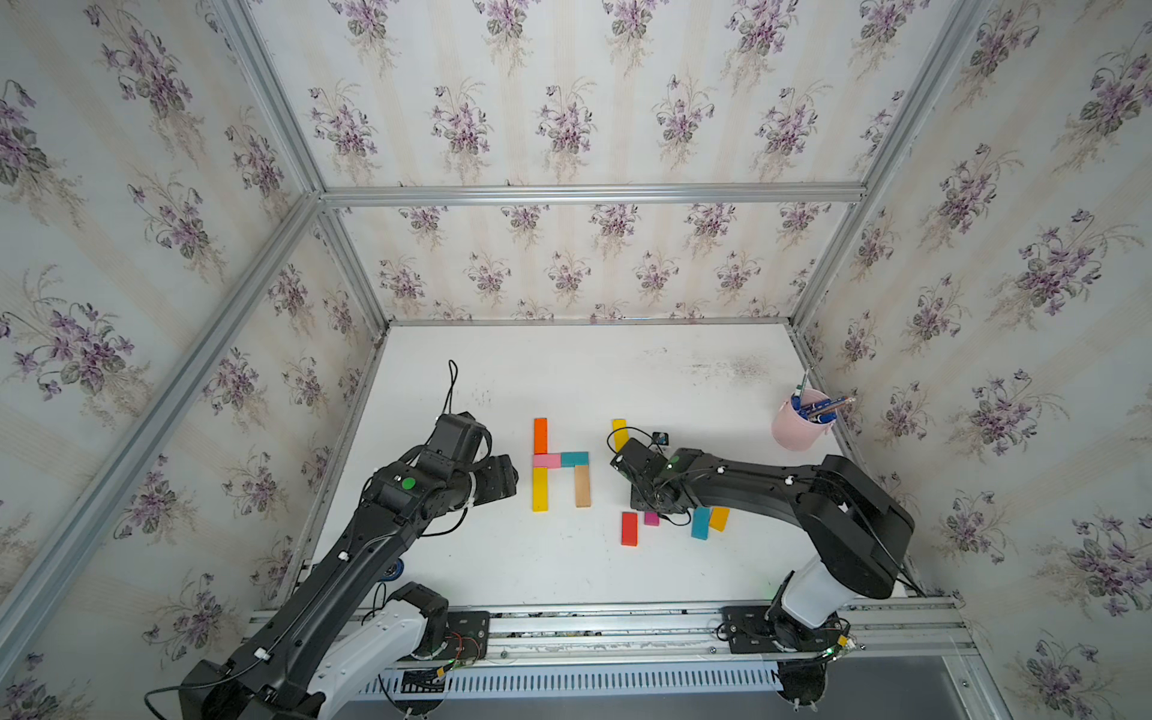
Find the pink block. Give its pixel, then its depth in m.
(539, 459), 0.961 m
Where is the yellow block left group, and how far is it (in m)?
(540, 476), 0.933 m
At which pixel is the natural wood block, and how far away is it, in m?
(583, 478), 0.925 m
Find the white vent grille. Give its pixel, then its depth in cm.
(376, 682), 70.3 cm
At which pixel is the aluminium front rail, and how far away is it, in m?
(885, 629), 0.772 m
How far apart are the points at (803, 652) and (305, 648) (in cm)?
67.7
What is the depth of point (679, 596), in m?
0.797
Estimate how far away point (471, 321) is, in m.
1.264
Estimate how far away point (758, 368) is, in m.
1.136
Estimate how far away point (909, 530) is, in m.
0.477
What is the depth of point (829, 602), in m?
0.566
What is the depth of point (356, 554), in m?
0.456
